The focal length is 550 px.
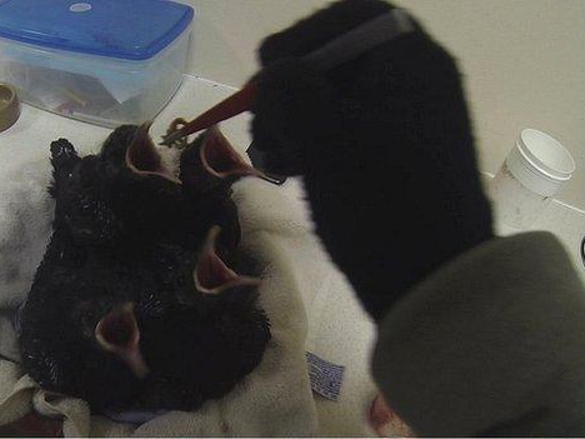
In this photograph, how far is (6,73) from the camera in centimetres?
82

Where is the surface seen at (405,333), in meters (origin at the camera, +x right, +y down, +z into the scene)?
(0.07, 0.07, 0.35)

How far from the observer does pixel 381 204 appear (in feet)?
1.20

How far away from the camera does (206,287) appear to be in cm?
44

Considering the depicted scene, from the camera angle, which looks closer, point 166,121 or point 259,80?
point 259,80

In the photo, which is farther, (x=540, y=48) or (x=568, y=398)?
(x=540, y=48)

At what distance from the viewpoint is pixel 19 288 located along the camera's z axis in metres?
0.59

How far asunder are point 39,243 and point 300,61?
0.42 meters

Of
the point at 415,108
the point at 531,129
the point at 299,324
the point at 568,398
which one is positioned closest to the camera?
the point at 568,398

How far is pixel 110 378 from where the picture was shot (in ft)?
1.54

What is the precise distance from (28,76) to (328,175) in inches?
25.2

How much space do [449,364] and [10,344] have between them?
0.44 metres

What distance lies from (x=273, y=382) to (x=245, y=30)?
0.54 meters

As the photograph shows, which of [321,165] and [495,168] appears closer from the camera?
[321,165]

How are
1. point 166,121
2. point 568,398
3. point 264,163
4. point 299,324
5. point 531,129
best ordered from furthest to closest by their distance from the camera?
1. point 166,121
2. point 531,129
3. point 299,324
4. point 264,163
5. point 568,398

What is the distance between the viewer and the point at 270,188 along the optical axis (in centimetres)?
70

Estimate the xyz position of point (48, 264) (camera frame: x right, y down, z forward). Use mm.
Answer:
(-234, 43, 523)

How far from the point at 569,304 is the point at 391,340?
0.36ft

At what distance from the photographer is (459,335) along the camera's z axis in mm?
340

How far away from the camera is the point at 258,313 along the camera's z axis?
20.2 inches

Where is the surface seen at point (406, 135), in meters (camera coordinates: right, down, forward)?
(0.08, -0.06, 0.37)

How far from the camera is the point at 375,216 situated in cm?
37

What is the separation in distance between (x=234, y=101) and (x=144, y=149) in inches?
5.1
